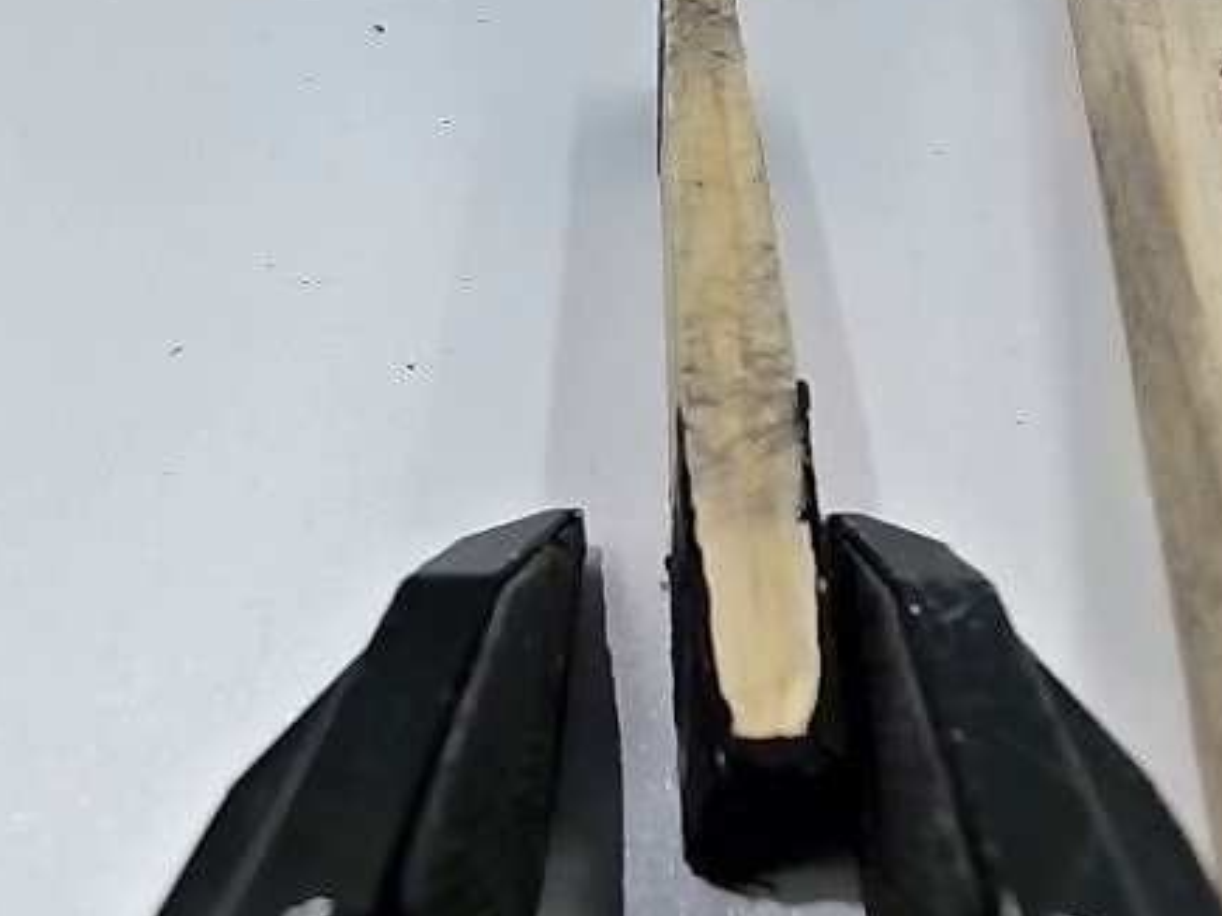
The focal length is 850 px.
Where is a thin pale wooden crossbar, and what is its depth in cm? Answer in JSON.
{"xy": [731, 313], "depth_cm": 9.5}
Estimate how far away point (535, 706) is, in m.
0.080
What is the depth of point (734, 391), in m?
0.088
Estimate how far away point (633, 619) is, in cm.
10.4
